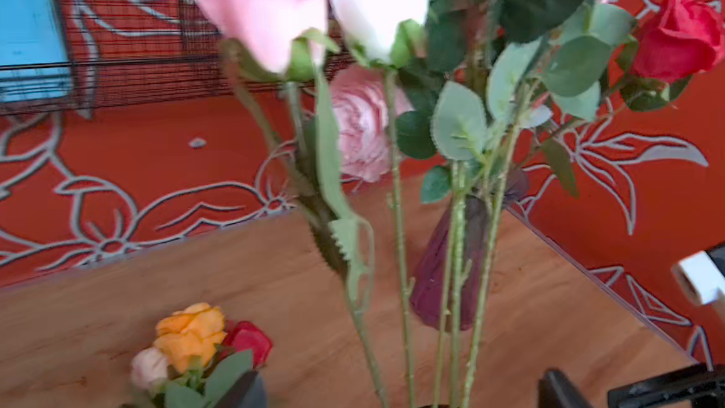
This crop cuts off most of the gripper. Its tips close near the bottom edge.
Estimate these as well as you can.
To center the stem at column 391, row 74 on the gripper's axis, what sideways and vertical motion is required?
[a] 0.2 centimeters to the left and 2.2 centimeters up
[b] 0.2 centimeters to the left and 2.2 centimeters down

[a] 0.2 centimeters to the left and 2.2 centimeters up

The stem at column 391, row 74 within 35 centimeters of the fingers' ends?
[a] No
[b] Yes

[b] Yes

